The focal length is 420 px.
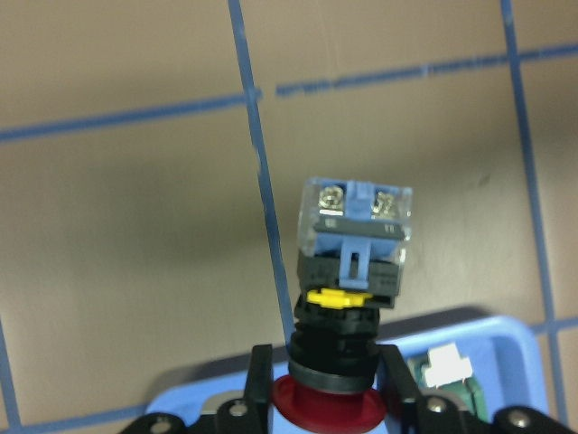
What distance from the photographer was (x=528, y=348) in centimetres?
35.0

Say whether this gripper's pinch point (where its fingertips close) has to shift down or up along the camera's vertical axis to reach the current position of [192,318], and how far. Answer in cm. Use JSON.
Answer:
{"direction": "down", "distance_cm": 2.8}

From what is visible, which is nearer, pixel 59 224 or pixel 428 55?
pixel 59 224

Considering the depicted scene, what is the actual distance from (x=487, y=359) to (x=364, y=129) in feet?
0.768

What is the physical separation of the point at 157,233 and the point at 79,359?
0.124m

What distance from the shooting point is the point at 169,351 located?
0.358 metres

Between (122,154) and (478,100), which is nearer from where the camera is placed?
(122,154)

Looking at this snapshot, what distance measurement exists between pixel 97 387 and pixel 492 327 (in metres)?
0.335

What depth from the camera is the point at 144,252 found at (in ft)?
1.163

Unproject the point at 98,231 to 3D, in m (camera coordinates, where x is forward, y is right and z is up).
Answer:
(0.351, -0.162, -0.010)

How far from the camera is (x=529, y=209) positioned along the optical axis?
381mm

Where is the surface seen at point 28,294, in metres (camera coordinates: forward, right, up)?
(0.348, -0.219, -0.063)

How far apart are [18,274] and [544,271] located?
0.460 m

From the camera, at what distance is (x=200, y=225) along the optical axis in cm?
35.8

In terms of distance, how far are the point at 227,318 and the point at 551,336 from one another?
0.975 feet

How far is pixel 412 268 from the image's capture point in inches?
14.71

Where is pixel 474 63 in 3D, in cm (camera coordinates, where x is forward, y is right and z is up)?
(37.5, 16.4, 13.9)

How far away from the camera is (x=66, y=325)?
350 mm

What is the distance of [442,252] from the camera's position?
0.376m

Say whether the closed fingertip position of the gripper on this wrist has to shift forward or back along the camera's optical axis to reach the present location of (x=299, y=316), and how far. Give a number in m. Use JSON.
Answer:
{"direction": "back", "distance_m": 0.025}

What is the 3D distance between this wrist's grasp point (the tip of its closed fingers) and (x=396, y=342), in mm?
201

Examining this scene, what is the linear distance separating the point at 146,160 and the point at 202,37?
11.5 cm

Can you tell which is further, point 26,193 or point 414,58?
point 414,58

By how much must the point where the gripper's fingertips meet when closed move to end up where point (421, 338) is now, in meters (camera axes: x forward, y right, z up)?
(0.183, 0.094, -0.041)

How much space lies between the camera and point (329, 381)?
0.128 metres
